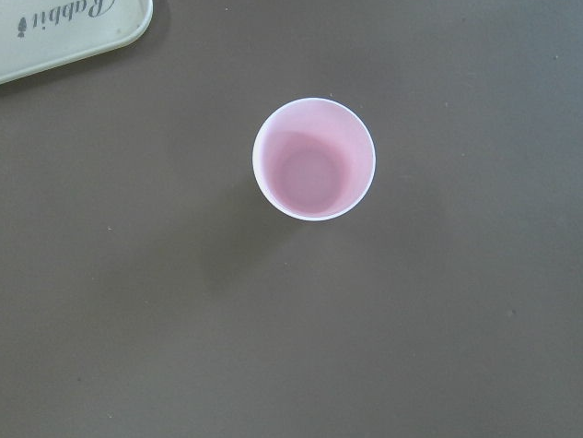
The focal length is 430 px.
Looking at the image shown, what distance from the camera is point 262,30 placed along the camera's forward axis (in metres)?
0.350

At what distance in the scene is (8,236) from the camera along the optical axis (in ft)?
1.135

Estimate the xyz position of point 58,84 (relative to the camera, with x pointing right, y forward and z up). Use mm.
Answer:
(-190, 350, 110)

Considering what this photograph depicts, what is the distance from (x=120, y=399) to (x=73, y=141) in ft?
0.691

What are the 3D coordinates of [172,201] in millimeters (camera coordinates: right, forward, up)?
(-96, 345, 14)

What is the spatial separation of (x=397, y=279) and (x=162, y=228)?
0.629 feet

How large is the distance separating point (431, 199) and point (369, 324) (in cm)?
11.0

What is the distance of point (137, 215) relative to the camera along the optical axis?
13.58 inches

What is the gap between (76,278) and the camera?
0.343 m

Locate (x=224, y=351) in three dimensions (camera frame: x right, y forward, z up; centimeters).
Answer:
(-5.3, 33.9, -10.5)

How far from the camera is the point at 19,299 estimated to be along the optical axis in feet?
1.127

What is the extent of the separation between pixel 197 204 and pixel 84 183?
0.094 m

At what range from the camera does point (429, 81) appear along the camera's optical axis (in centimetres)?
34.6

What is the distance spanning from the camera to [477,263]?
1.110ft

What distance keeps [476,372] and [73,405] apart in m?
0.320

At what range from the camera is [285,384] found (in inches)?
13.26

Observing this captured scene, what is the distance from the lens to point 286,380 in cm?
33.7

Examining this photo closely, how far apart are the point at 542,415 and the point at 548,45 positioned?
0.964 feet
